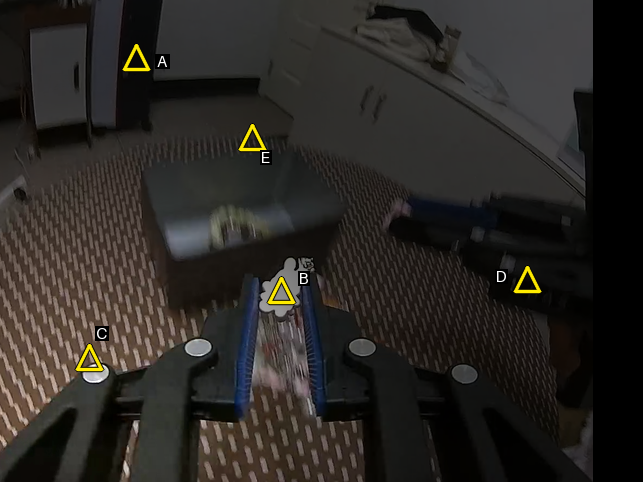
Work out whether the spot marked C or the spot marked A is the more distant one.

The spot marked A.

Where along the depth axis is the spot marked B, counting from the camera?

12.8cm.

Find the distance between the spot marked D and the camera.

11.4cm.

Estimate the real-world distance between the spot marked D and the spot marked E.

187.4cm.

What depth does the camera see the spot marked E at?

185.1cm.

